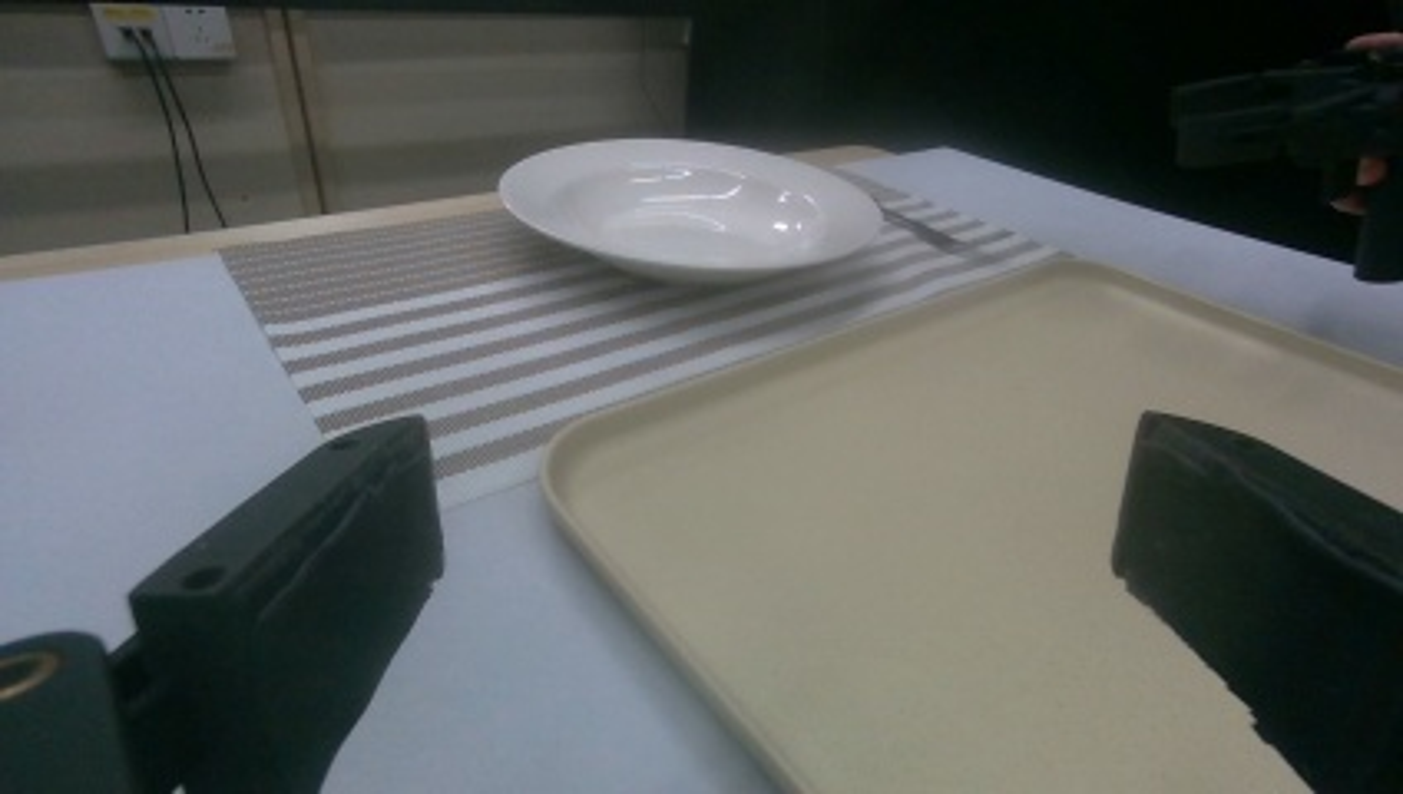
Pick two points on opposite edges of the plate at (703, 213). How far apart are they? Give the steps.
Actual size ≈ 20.4 cm
Edges: (499, 193), (878, 231)
Apparent size = √((878 − 499)² + (231 − 193)²) = 381 px
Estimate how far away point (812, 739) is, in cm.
17.1
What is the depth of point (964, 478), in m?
0.262
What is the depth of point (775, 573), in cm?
21.4
